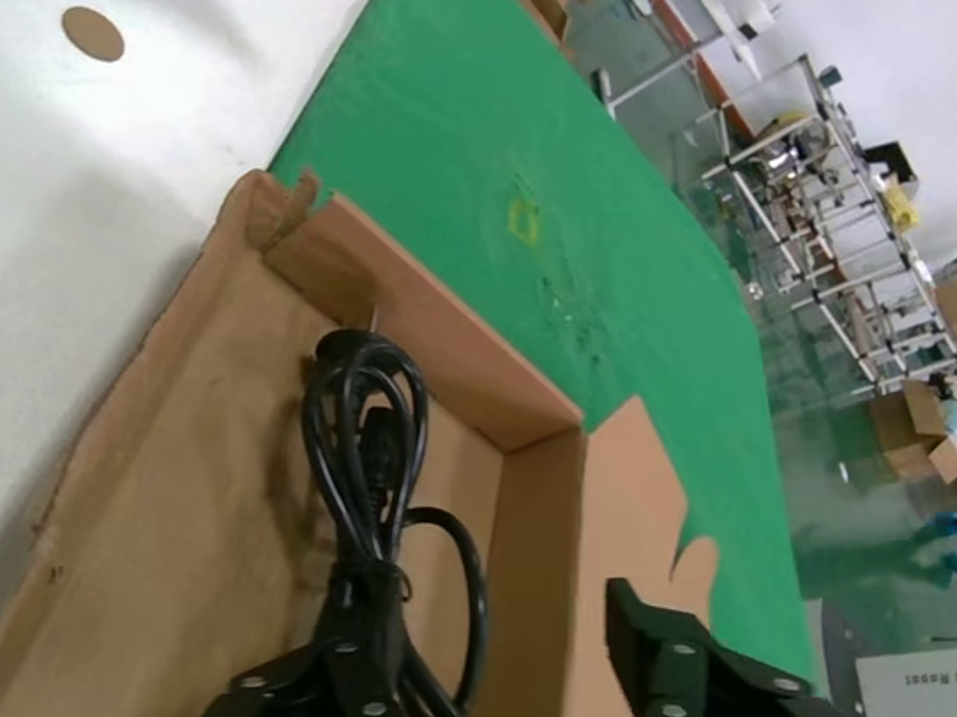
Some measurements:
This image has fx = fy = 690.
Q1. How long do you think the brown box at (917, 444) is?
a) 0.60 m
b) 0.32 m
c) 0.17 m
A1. a)

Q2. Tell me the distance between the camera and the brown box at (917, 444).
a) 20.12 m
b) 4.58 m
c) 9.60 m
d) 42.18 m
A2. b)

